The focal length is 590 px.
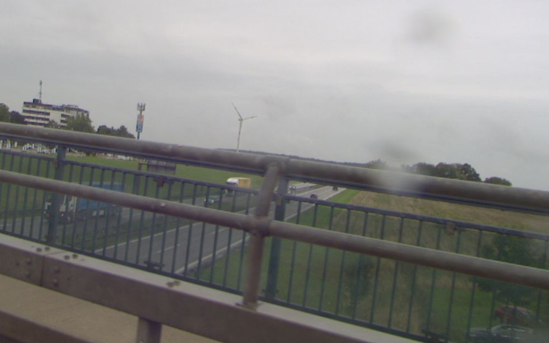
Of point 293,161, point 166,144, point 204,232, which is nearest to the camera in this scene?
point 293,161

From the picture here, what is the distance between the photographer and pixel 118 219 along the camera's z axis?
5.63 m

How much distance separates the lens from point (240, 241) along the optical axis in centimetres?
516

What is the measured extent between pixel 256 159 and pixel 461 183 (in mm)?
783

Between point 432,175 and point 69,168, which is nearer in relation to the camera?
point 432,175

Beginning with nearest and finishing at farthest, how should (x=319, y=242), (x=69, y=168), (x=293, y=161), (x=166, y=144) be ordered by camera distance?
(x=293, y=161), (x=166, y=144), (x=319, y=242), (x=69, y=168)

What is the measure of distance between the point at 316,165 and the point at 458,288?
2529 millimetres

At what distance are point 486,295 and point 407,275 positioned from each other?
534 millimetres

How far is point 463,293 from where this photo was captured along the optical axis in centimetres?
453

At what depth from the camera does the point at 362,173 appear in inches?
91.9

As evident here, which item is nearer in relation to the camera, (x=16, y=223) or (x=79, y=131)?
(x=79, y=131)

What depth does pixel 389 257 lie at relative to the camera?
15.3ft

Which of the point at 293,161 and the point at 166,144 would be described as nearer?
the point at 293,161

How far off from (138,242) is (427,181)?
3758mm

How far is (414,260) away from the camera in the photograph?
463 cm

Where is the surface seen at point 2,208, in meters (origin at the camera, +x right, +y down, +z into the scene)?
(-3.03, 0.41, 6.19)

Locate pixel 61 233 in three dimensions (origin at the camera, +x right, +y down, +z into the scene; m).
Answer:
(-2.19, 0.62, 5.80)

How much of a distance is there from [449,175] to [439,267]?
253cm

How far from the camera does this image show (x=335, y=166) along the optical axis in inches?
94.2

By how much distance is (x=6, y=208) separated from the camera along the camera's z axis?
6.14 m

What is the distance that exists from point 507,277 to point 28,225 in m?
4.50

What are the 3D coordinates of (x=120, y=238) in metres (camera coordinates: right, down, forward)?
(-1.50, 0.63, 5.58)

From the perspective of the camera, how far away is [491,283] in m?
4.46
